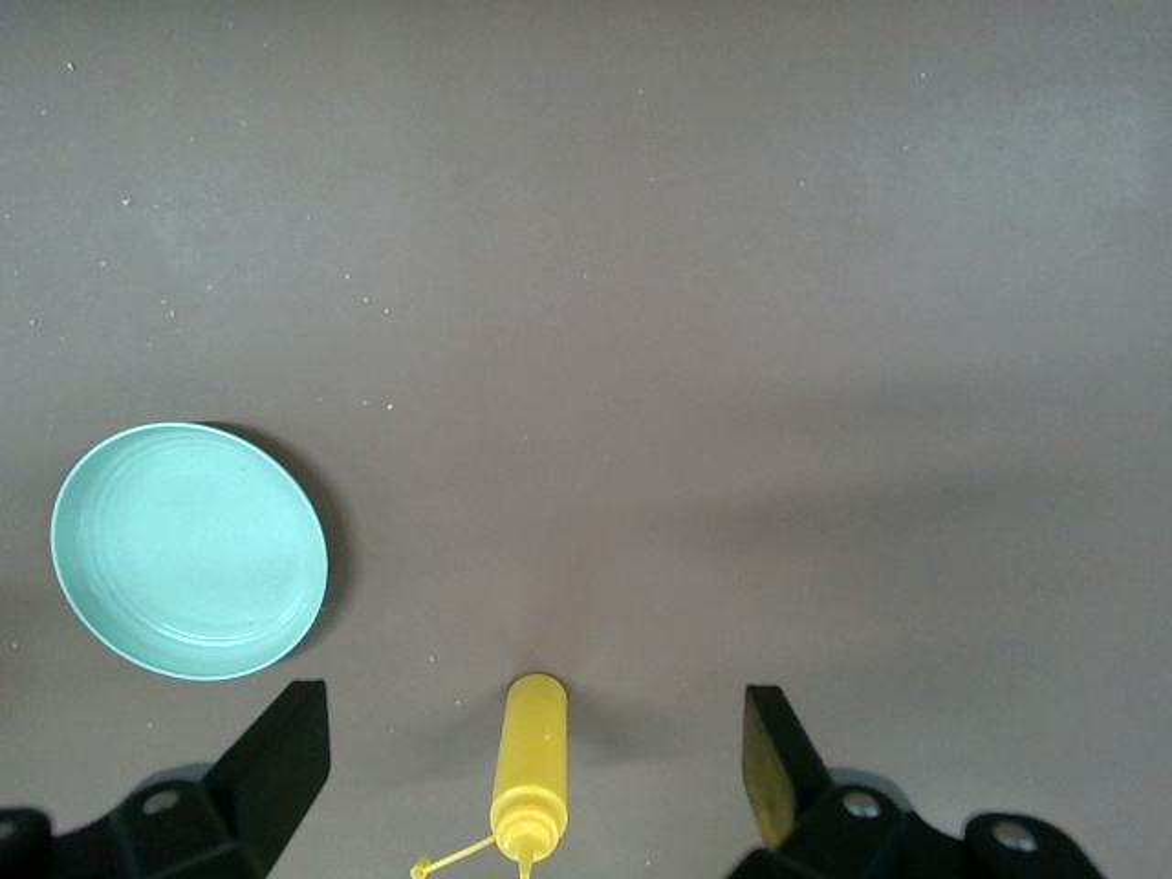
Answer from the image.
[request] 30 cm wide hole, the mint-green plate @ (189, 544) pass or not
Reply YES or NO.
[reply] YES.
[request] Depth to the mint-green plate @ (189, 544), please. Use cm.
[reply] Approx. 53.2 cm.
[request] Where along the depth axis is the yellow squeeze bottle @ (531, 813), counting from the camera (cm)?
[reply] Approx. 40.7 cm.
